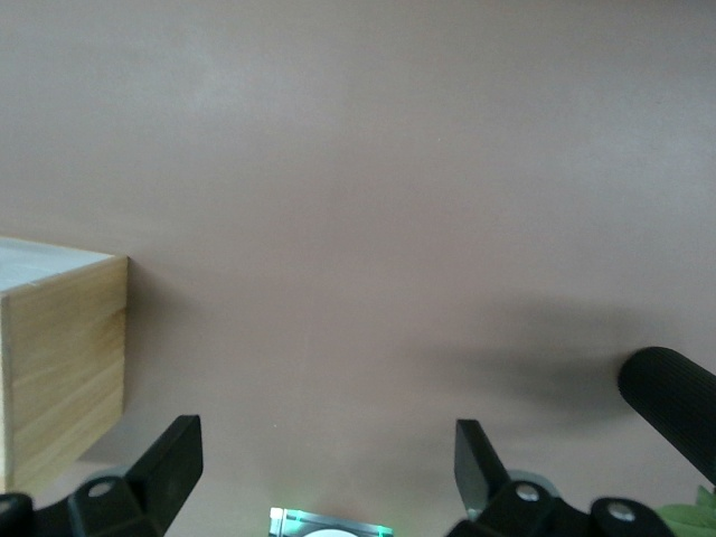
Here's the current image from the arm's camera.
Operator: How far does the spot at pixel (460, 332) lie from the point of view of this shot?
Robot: around 59.6 centimetres
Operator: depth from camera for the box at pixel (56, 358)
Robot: around 48.8 centimetres
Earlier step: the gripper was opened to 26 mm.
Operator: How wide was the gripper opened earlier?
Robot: The gripper was opened to 26 mm.
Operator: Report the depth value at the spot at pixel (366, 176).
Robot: around 55.4 centimetres
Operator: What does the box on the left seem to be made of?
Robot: Light-coloured wood
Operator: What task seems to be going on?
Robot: Unclear; perhaps reaching toward tabletop objects
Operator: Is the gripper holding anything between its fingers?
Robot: No, there is nothing held between the fingers.
